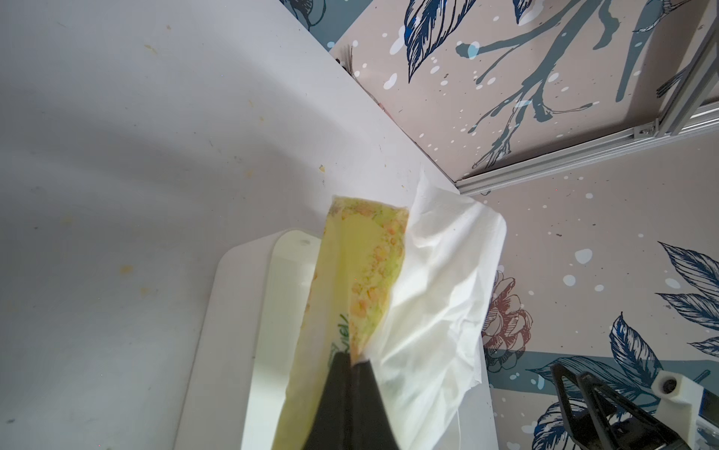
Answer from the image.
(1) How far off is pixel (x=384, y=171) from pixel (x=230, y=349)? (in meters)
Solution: It's about 0.305 m.
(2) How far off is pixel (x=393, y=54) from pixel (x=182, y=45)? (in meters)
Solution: It's about 0.301 m.
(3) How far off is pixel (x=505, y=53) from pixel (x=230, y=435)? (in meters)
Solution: It's about 0.542 m.
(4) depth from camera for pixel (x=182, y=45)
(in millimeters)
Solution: Its depth is about 174 mm.
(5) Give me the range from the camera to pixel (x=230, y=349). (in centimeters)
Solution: It's about 12.2 cm away.
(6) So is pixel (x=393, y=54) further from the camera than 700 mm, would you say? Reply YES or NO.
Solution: NO.
